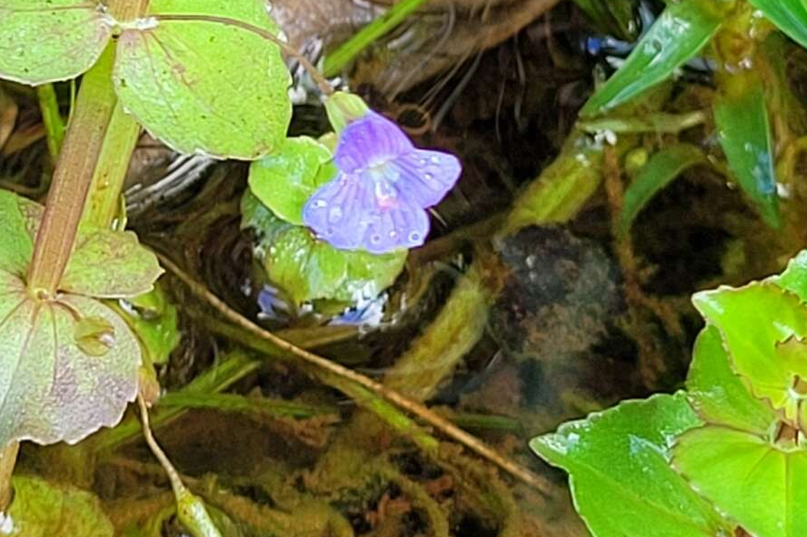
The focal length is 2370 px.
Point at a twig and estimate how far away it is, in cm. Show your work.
Position in the image: (353, 379)
Edge pixels: (157, 258), (548, 490)
Apparent size = √((548 - 157)² + (490 - 258)²) = 455 px
Real size ≈ 3.0 cm
Distance from the camera = focal length · real size / apparent size = 2370 · 3.0 / 455 = 15.6 cm
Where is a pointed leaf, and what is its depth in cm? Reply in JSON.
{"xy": [648, 506], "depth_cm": 13.2}
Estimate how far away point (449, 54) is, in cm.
17.7
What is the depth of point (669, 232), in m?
0.166
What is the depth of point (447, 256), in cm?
16.5
